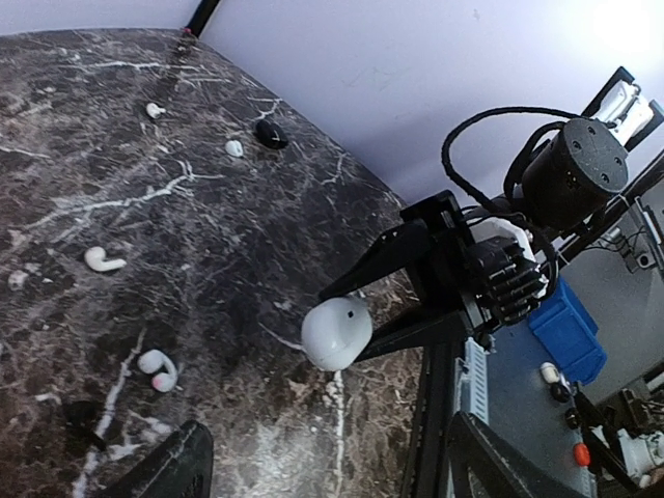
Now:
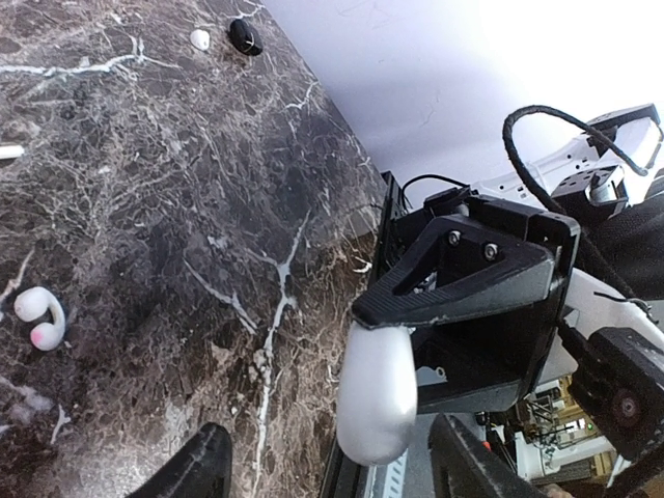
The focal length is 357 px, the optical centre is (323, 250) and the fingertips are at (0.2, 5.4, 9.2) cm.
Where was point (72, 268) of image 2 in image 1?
[175, 337]
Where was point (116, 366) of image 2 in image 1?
[217, 401]
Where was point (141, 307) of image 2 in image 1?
[230, 359]
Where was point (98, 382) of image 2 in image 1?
[204, 412]
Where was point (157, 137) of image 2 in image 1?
[219, 235]
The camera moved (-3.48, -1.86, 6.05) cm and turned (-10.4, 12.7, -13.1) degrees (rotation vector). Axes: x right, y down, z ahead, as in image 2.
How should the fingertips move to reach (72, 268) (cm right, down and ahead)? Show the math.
Same point in image 1: (175, 337)
Lens distortion: large, but it has little effect on this depth
Corrected for the turn = (175, 337) rotated by (10.4, -12.7, 13.1) degrees = (65, 229)
Parallax in y = 229 - 268 = -39 px
Pixels from centre = 229 - 250 = -21 px
Depth = (focal length * move down - pixels from centre * move ahead) / parallax = (357 * (-1.86) - (-21) * 6.05) / (-39) = (-664.02 - (-127.05)) / (-39) = -536.97 / (-39) = 13.8 cm
Right of the camera: about -11.8 cm
Down from the camera: about 0.8 cm
Offset = (right, down, depth) - fingertips = (-11.8, 0.8, 13.8) - (0.2, 5.4, 9.2) = (-12.0, -4.6, 4.6) cm
Between the fingers? no
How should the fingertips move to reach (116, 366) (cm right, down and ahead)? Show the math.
Same point in image 1: (217, 401)
Lens distortion: large, but it has little effect on this depth
Corrected for the turn = (217, 401) rotated by (10.4, -12.7, 13.1) degrees = (105, 303)
Parallax in y = 303 - 366 = -63 px
Pixels from centre = 303 - 250 = 53 px
Depth = (focal length * move down - pixels from centre * move ahead) / parallax = (357 * (-1.86) - 53 * 6.05) / (-63) = (-664.02 - 320.65) / (-63) = -984.67 / (-63) = 15.6 cm
Right of the camera: about -10.7 cm
Down from the camera: about 6.0 cm
Offset = (right, down, depth) - fingertips = (-10.7, 6.0, 15.6) - (0.2, 5.4, 9.2) = (-10.9, 0.6, 6.4) cm
Between the fingers? no
